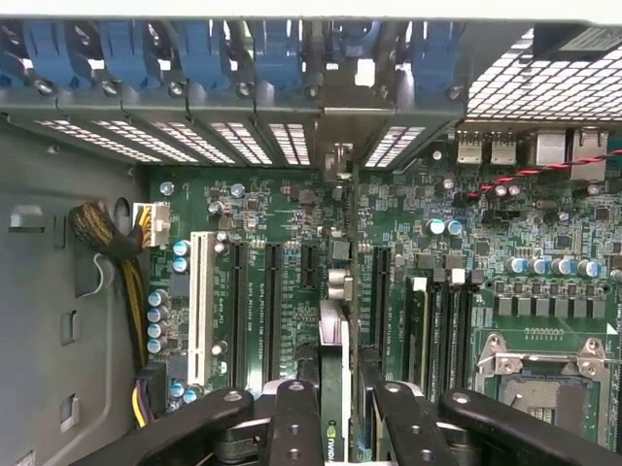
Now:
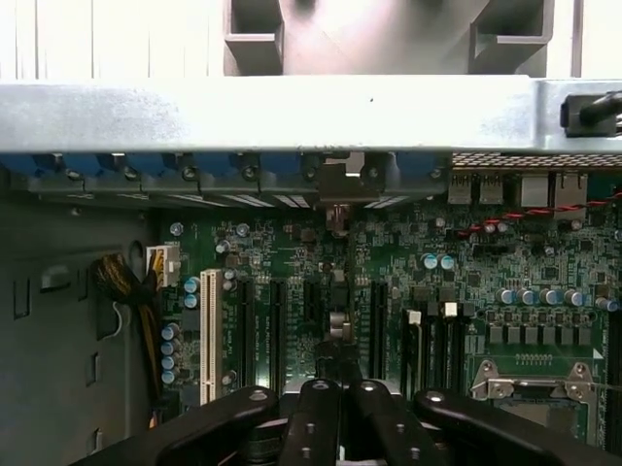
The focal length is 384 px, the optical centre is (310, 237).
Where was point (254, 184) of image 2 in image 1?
[249, 103]
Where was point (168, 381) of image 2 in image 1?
[154, 350]
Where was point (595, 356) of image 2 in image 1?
[609, 332]
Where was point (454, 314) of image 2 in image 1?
[461, 281]
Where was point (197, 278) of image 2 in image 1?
[188, 240]
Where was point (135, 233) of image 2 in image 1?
[122, 189]
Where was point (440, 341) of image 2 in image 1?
[446, 311]
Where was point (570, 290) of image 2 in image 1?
[584, 261]
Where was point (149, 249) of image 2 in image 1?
[136, 205]
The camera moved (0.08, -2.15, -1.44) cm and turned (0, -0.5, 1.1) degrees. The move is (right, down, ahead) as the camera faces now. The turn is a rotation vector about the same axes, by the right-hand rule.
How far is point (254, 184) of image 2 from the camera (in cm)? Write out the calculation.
In image 1: (249, 103)
Lens distortion: small
With the camera's turn undone = (249, 103) rotated by (0, 0.5, -1.1) degrees = (250, 104)
Disparity in y = 104 - 184 = -80 px
Pixels from centre = 104 - 237 = -133 px
Depth = (focal length * move down - pixels from centre * move ahead) / disparity = (384 * (-2.15) - (-133) * (-1.44)) / (-80) = (-825.6 - 191.52) / (-80) = -1017.12 / (-80) = 12.7 cm
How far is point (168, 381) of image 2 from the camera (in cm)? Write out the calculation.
In image 1: (154, 350)
Lens distortion: small
With the camera's turn undone = (154, 350) rotated by (0, 0.5, -1.1) degrees = (160, 353)
Disparity in y = 353 - 381 = -28 px
Pixels from centre = 353 - 237 = 116 px
Depth = (focal length * move down - pixels from centre * move ahead) / disparity = (384 * (-2.15) - 116 * (-1.44)) / (-28) = (-825.6 - (-167.04)) / (-28) = -658.56 / (-28) = 23.5 cm
